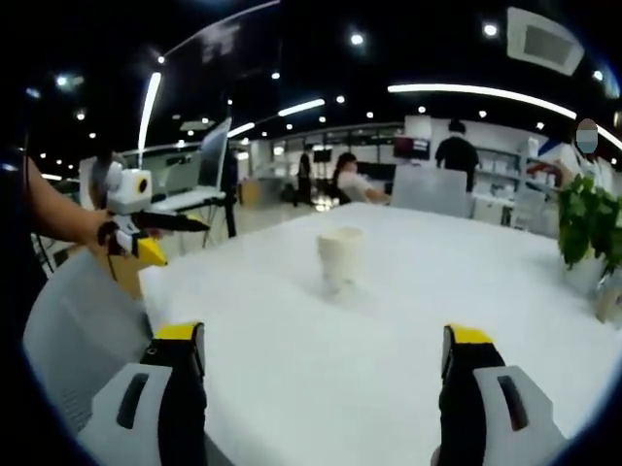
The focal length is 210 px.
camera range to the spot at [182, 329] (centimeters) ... 8
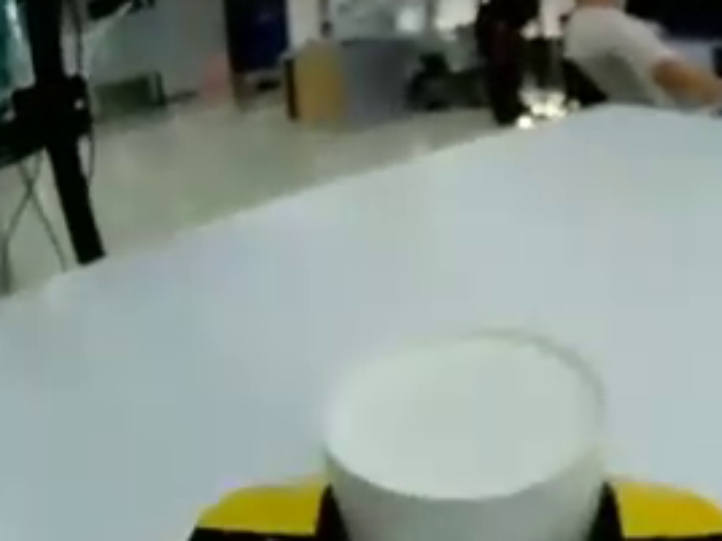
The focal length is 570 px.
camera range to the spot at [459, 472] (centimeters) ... 8
